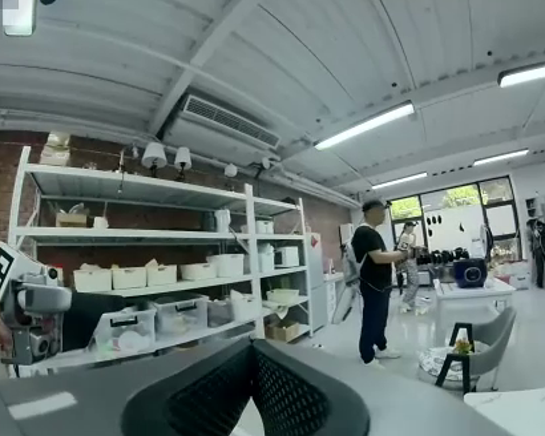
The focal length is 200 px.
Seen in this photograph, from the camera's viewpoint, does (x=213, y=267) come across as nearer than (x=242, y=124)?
Yes

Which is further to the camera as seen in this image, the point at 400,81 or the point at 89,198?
the point at 400,81

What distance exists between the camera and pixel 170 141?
2107mm

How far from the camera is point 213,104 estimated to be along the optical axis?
1820mm

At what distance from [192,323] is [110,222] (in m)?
1.26

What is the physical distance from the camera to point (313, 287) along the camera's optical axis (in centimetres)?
277.2

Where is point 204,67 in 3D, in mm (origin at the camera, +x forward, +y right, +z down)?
(1576, -588, -1393)

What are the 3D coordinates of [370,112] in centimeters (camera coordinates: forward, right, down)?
(230.5, 122.1, -133.1)

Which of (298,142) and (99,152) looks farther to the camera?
(298,142)

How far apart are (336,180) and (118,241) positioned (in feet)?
14.32

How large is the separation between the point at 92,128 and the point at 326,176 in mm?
4217

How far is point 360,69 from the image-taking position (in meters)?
1.75

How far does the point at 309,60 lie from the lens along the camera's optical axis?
5.410 ft

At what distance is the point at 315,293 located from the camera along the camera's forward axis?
110.35 inches

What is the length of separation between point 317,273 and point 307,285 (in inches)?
13.02

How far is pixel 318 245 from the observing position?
121.44 inches

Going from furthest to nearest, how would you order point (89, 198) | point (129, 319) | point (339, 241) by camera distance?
point (339, 241)
point (89, 198)
point (129, 319)

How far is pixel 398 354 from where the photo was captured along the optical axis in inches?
65.35

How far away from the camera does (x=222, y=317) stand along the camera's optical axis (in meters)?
1.59

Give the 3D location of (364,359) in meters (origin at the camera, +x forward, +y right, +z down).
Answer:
(1.579, 0.920, 1.328)

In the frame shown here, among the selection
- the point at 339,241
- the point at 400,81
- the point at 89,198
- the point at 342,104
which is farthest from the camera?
the point at 339,241

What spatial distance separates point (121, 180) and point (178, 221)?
94.0 cm

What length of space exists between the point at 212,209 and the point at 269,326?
1622mm
